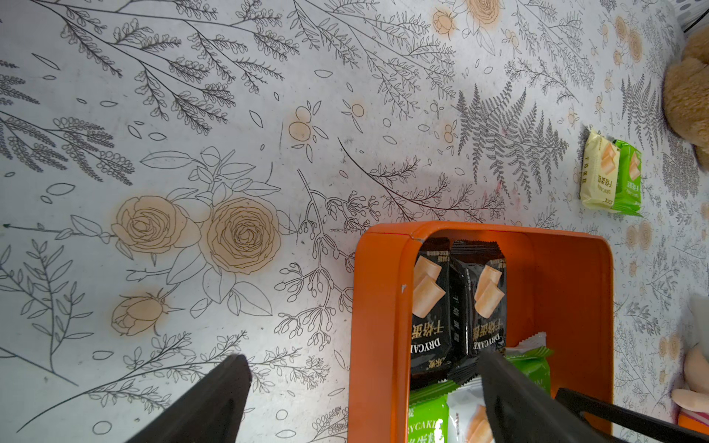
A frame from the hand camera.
The picture puts the orange plastic storage box @ [568, 291] at a depth of eight inches.
The spot at [147, 221] sits five inches from the camera.
Comparing the spot at [387, 266] and the spot at [458, 143], the smaller distance from the camera belongs to the spot at [387, 266].
A straight line from the orange plastic storage box @ [568, 291] to the spot at [387, 266] would be eight inches long.
